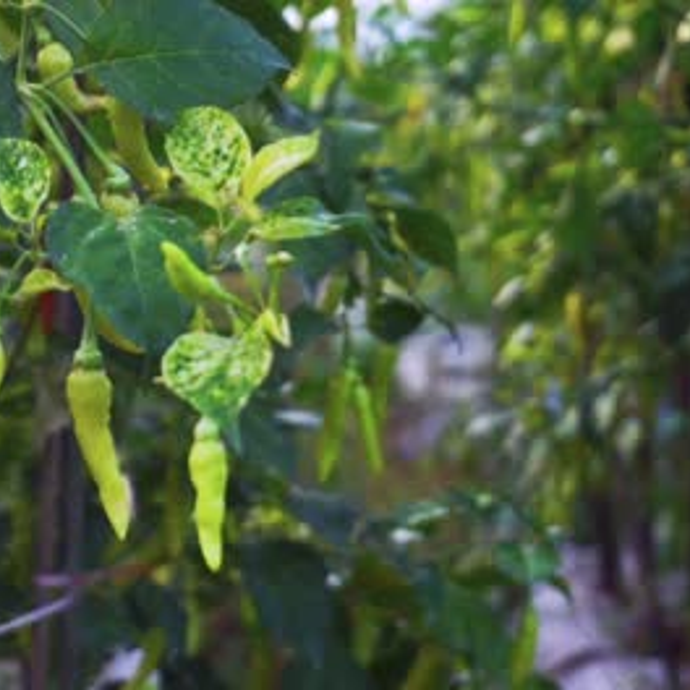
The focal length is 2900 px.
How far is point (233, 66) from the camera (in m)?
0.777
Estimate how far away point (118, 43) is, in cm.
78.4
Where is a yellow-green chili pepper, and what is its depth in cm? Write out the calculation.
Position in the image: (98, 440)
Edge pixels: (82, 348), (124, 537)
Size in the image = √((124 - 82)² + (537 - 348)²) = 194 px
Physical size ≈ 5.1 cm
Depth = focal length · physical size / size in the image = 2900 · 5.1 / 194 = 76.2 cm
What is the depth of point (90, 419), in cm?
77.1
